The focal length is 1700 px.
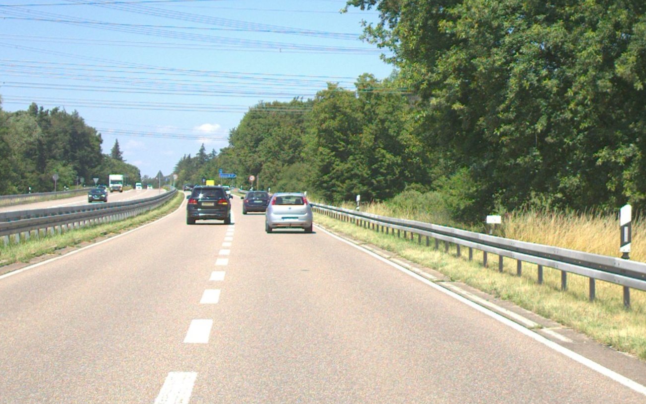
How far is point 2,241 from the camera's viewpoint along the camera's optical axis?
38442 millimetres

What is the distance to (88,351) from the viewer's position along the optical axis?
1625cm

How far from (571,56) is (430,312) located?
24048 millimetres

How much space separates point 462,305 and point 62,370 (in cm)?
954

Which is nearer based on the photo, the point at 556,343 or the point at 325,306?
the point at 556,343

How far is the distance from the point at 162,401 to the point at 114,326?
7033 millimetres

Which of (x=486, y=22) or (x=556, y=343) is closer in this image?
(x=556, y=343)

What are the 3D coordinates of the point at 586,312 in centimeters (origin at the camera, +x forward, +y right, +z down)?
(2000, 310, 129)

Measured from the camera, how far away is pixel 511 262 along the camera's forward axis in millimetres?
32479

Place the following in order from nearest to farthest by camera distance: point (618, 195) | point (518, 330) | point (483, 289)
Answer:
1. point (518, 330)
2. point (483, 289)
3. point (618, 195)

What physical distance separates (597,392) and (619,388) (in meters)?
0.49

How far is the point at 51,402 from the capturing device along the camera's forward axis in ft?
40.7

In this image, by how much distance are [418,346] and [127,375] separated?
151 inches

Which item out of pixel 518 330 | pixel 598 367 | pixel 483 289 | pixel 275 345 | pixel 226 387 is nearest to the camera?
pixel 226 387

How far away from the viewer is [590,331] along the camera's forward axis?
18831mm

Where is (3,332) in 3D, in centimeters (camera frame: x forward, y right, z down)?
(1840, -345, 140)

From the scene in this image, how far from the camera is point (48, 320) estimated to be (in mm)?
20140

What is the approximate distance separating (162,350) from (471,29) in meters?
27.2

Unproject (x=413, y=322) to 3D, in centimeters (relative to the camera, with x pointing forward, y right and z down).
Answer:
(2007, 107, 141)

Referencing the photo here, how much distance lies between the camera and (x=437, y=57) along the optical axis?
45276mm

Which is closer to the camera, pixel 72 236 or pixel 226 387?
pixel 226 387

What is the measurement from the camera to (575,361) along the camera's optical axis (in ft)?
51.3

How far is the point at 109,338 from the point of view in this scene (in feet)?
58.1
